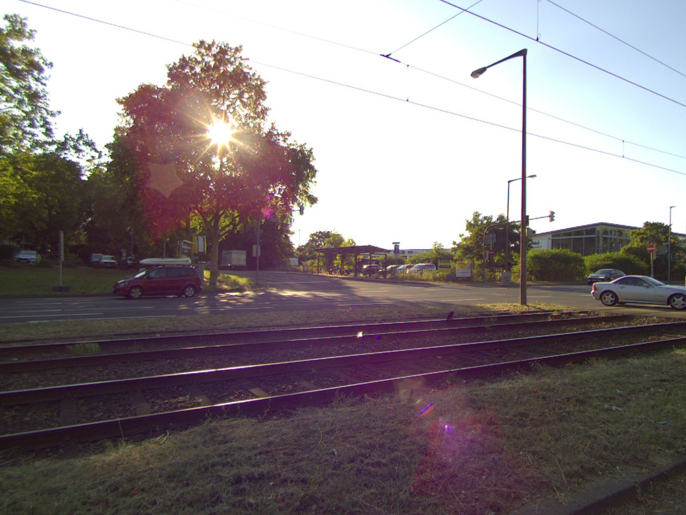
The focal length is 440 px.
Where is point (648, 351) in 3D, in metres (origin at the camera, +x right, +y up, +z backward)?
(5.65, -1.68, -8.41)

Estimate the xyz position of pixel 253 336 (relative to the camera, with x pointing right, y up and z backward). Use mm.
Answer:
(-1979, -1677, -9517)

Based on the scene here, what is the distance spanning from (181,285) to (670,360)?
2053 cm

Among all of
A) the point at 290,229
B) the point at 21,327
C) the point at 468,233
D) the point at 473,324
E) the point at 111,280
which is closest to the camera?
the point at 21,327

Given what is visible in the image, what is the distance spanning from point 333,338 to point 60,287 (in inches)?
805

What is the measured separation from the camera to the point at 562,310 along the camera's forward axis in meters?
15.6

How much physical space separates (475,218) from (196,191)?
30.0 m

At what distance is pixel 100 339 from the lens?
8042 mm

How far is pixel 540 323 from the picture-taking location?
41.3 ft

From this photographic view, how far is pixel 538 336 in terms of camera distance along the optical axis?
9.77 m

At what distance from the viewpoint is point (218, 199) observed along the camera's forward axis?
42225mm

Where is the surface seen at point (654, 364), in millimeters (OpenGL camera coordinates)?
(4428, -1465, -6460)

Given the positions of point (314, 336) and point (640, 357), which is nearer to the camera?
point (640, 357)

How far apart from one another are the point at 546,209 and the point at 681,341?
3038cm

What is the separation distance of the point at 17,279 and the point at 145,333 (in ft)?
70.3

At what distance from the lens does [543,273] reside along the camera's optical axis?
170ft

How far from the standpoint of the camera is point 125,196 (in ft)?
124

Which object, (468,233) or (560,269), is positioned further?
(560,269)

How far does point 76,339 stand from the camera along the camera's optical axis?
770 cm

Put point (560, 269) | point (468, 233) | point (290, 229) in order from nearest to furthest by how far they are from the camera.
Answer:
point (468, 233) < point (560, 269) < point (290, 229)

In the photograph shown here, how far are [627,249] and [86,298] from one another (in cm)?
7108

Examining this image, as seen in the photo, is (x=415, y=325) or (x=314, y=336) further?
(x=415, y=325)

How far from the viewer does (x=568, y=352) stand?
768cm
